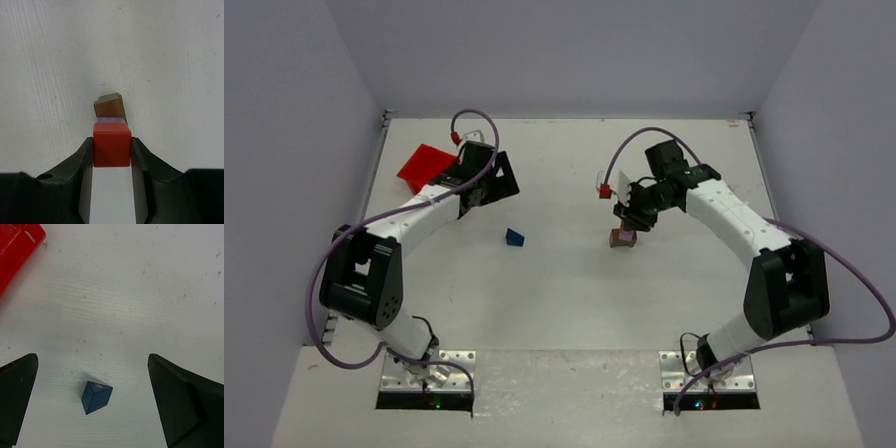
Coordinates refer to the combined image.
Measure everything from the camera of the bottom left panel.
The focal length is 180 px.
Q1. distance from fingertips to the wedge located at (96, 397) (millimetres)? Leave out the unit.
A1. 96

